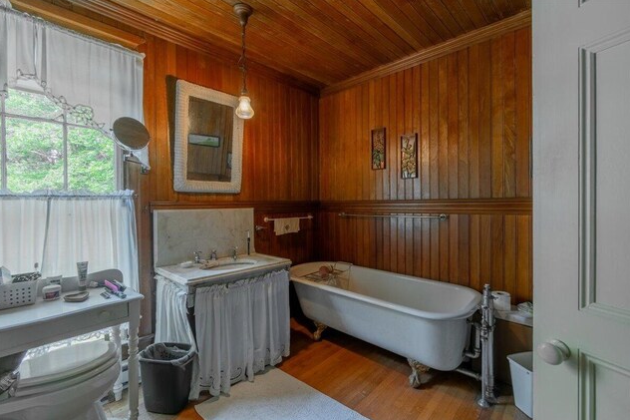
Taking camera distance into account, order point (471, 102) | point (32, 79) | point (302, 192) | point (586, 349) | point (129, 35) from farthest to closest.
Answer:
point (302, 192), point (471, 102), point (129, 35), point (32, 79), point (586, 349)

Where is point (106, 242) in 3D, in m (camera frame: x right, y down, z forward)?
(-1.44, 0.23, 2.05)

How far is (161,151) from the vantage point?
7.75 feet

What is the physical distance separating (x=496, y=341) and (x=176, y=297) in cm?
229

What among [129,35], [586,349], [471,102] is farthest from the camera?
[471,102]

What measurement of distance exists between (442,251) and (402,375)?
3.60 ft

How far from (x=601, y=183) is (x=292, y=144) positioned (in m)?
2.94

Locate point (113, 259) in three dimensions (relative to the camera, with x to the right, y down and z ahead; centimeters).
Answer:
(-141, 35, 208)

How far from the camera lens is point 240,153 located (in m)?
2.83

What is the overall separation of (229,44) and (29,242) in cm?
205

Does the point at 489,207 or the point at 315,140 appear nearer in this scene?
the point at 489,207

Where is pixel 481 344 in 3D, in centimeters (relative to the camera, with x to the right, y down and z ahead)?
(113, 91, 202)

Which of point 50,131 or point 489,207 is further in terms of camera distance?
point 489,207

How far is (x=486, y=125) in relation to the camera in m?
2.42

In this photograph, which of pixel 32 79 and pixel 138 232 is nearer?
pixel 32 79

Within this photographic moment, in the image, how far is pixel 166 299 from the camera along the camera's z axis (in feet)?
7.02

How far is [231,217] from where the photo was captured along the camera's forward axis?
2.76m

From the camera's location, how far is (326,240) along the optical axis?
3634 millimetres

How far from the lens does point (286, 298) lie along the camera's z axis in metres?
2.51

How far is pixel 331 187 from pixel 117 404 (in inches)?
106

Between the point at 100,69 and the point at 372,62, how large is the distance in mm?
2263

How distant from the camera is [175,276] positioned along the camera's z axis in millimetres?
2036

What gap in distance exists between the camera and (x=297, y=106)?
11.2 ft
